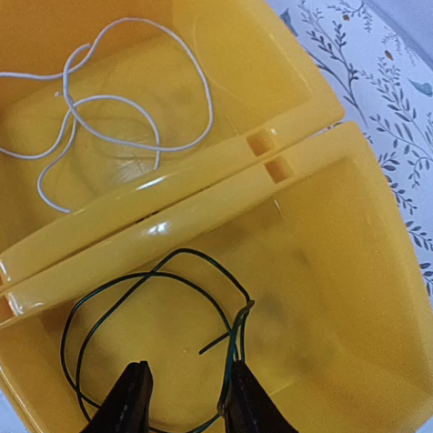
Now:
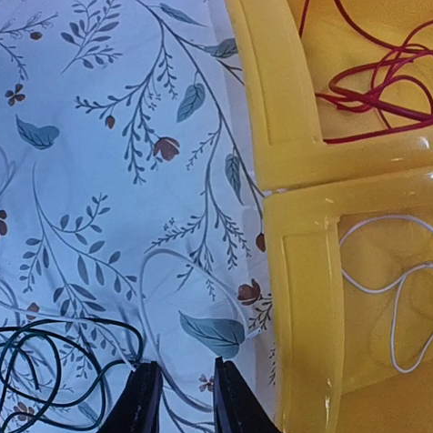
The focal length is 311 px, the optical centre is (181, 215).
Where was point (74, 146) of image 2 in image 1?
out of view
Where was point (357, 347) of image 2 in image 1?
[44, 210]
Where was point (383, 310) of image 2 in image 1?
[61, 168]
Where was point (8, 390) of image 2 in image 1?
out of view
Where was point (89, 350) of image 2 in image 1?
out of view
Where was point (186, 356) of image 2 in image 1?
out of view
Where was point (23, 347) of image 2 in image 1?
out of view
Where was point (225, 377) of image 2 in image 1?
on the gripper
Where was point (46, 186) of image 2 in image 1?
out of view
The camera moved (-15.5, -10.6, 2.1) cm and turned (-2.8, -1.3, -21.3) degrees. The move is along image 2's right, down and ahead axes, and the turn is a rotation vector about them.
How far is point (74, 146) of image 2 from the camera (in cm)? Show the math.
Match in image 1: out of view, so can't triangulate
Depth by eye: about 14.0 cm
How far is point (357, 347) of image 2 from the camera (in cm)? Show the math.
Match in image 1: (44, 210)
Lens distortion: too large to triangulate
Depth by eye: about 13.6 cm
